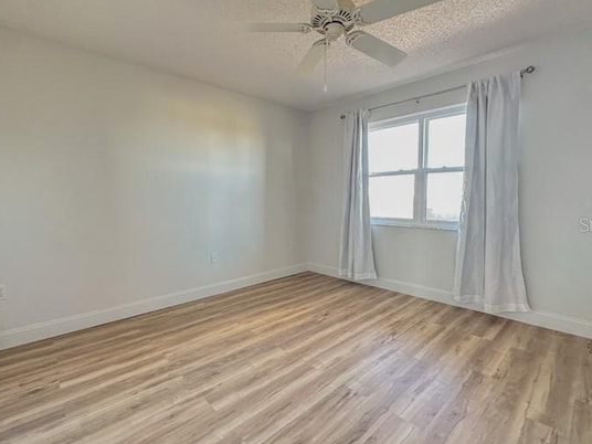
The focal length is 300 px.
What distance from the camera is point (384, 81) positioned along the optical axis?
11.1 feet

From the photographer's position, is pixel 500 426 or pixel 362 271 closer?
pixel 500 426

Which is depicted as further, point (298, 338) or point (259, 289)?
point (259, 289)

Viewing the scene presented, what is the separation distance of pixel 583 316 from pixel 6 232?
15.4 ft

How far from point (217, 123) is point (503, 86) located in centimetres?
296

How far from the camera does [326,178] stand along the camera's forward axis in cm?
445

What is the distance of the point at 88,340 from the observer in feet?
8.36

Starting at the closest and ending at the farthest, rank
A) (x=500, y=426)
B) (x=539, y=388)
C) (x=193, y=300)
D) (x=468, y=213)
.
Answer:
(x=500, y=426) → (x=539, y=388) → (x=468, y=213) → (x=193, y=300)

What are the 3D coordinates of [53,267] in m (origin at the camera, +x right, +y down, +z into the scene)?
(-2.03, 0.39, 2.64)

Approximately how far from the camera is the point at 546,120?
2.53m

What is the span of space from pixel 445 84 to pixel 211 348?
3.38 meters

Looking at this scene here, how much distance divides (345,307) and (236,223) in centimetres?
170

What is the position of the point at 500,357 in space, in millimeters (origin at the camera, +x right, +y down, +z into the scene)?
(1505, 994, 2148)

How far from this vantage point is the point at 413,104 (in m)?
3.40

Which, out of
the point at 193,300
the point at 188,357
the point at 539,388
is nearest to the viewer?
the point at 539,388

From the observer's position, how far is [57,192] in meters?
2.64

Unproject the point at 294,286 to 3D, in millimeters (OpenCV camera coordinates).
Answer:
(-14, 846, 3951)

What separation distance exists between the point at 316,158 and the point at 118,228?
9.07 ft

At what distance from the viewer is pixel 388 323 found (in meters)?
2.77

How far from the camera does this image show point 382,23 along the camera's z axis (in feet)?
7.41

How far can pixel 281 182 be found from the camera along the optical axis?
4.37m

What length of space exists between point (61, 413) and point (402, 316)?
103 inches
